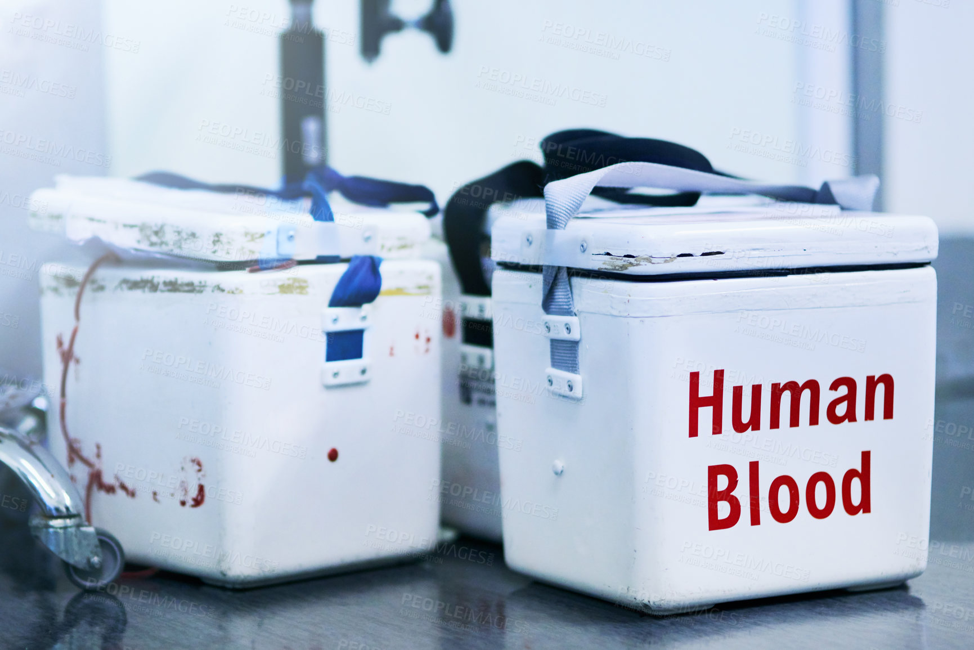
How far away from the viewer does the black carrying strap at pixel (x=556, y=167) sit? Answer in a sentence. From where the picture was taken, the black carrying strap at pixel (x=556, y=167) is about 116.3 cm away.
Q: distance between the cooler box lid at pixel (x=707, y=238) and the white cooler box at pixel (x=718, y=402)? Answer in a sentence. Between the cooler box lid at pixel (x=707, y=238) and the white cooler box at pixel (x=718, y=402), the distance is 11.5 cm.
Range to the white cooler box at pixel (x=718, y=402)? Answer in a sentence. Along the camera's viewing axis, the white cooler box at pixel (x=718, y=402) is 103.0 cm out.
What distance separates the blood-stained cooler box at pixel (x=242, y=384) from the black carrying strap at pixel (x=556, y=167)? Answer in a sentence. The distance of the blood-stained cooler box at pixel (x=242, y=384) from the black carrying strap at pixel (x=556, y=167) is about 29.5 cm.
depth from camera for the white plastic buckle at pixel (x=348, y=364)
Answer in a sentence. The white plastic buckle at pixel (x=348, y=364) has a depth from the camera of 114.4 cm.
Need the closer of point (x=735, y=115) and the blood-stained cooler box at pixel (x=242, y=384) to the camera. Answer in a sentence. Weighing point (x=735, y=115) against the blood-stained cooler box at pixel (x=242, y=384) for camera distance, the nearer is the blood-stained cooler box at pixel (x=242, y=384).
